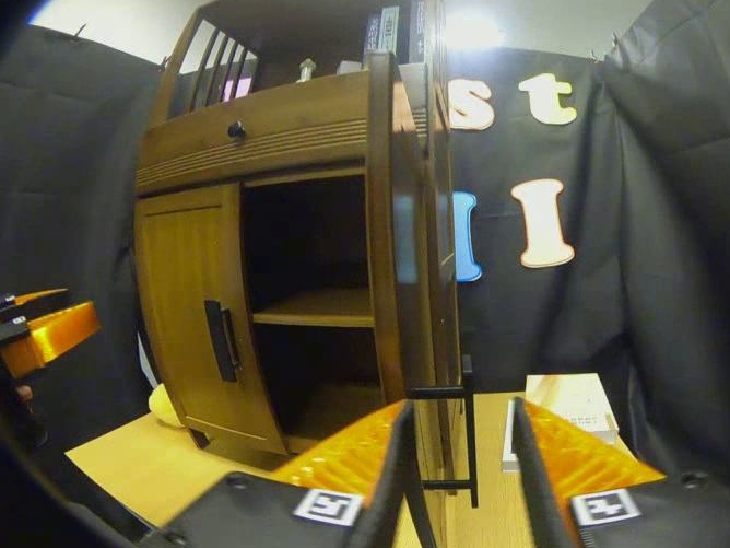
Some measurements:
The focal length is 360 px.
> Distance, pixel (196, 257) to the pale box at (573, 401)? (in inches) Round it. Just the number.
29
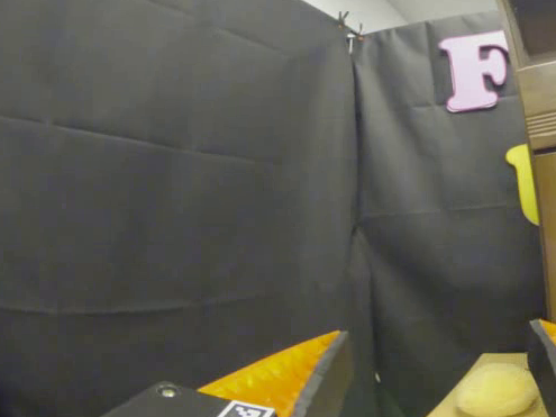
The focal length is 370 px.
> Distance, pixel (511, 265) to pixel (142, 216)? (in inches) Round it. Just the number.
43
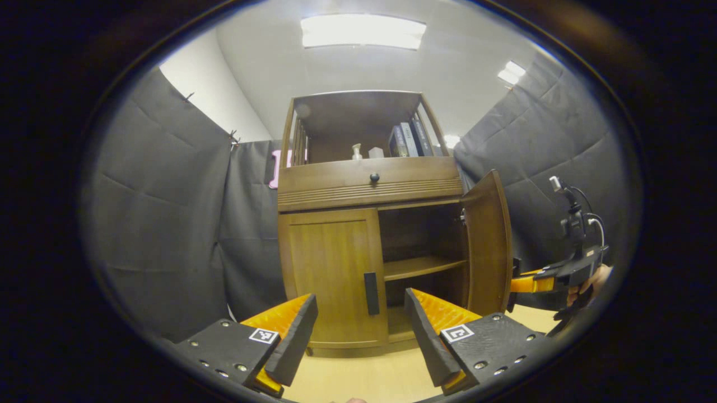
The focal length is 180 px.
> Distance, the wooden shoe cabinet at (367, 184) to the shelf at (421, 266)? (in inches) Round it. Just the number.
15
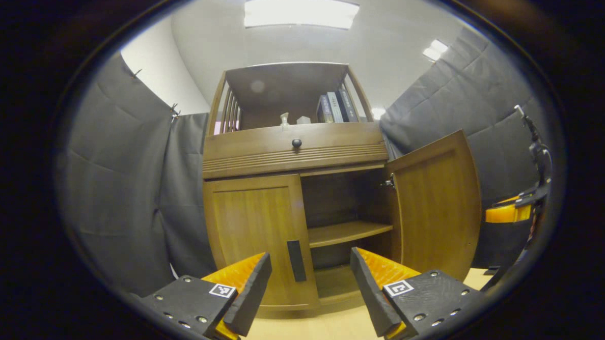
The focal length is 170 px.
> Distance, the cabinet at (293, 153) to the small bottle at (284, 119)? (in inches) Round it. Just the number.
17
